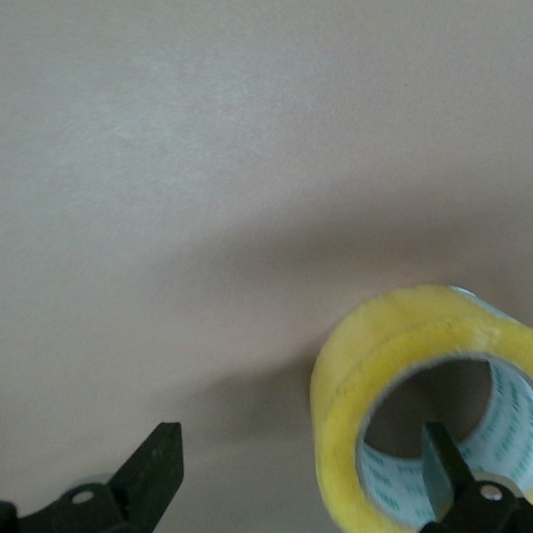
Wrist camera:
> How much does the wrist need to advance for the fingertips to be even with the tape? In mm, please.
Roughly 18 mm.
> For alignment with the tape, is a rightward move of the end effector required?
Yes.
